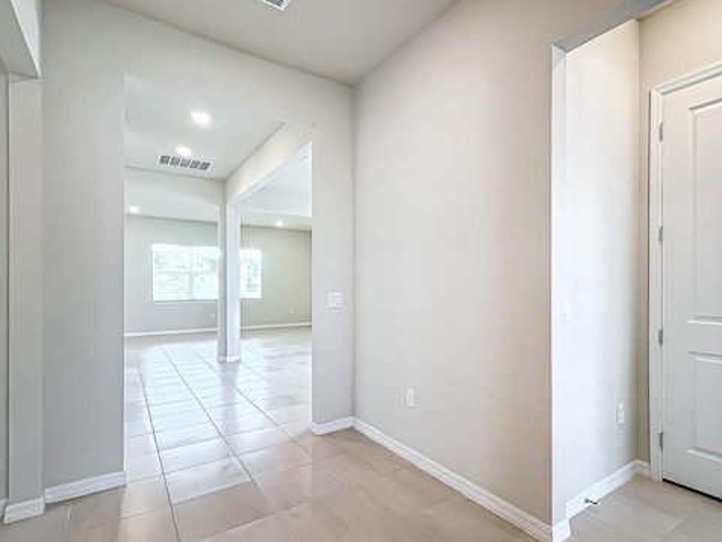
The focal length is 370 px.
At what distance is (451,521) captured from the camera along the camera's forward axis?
6.11 ft

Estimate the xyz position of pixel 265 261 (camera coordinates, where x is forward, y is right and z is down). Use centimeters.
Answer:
(1096, -257, -22)

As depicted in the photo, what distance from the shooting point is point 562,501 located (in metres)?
1.68

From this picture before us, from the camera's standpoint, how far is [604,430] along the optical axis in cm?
204

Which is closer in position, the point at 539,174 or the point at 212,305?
the point at 539,174

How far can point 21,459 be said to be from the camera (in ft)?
7.33

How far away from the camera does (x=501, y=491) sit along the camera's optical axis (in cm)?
188

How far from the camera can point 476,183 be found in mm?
2124

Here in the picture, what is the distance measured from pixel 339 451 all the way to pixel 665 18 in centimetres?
366

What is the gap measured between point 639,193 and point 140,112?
471 centimetres

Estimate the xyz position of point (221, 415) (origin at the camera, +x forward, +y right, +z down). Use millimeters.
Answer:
(3749, -1310, 1420)

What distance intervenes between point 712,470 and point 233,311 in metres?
6.38

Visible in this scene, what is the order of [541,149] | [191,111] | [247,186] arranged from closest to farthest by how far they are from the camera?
[541,149]
[191,111]
[247,186]

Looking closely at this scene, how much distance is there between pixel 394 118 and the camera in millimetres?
2891

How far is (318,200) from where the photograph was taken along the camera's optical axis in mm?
3286

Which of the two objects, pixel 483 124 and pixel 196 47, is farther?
pixel 196 47

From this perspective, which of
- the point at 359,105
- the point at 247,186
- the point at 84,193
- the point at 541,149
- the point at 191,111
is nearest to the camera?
the point at 541,149

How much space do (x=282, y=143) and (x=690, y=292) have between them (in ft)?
13.4

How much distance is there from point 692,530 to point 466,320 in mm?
1560

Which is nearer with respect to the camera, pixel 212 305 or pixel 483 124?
pixel 483 124

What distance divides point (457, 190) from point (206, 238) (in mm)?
9172

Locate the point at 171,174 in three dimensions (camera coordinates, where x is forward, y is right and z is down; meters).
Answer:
(6.56, -2.97, -1.51)

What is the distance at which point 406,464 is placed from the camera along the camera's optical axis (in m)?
2.53
